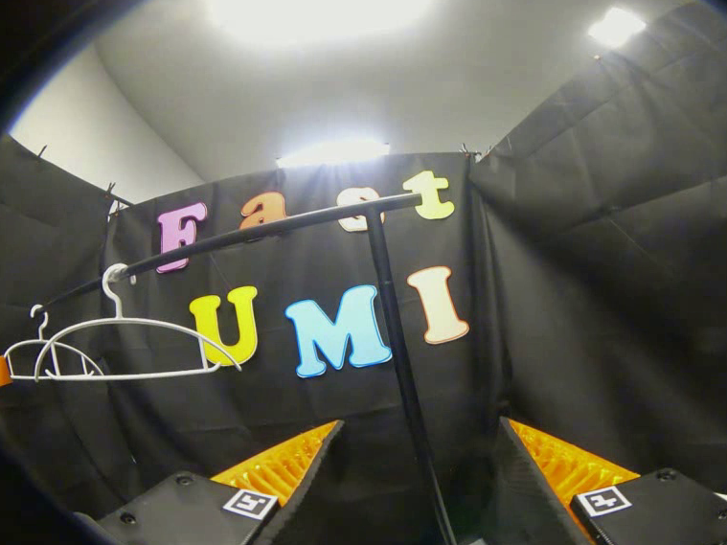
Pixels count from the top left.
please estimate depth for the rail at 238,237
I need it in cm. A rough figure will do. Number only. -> 35
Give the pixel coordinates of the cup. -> No cup in this image.
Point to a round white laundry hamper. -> No round white laundry hamper in this image.
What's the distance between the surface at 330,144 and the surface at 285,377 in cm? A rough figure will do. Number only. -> 277
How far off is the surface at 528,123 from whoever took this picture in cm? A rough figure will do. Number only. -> 82
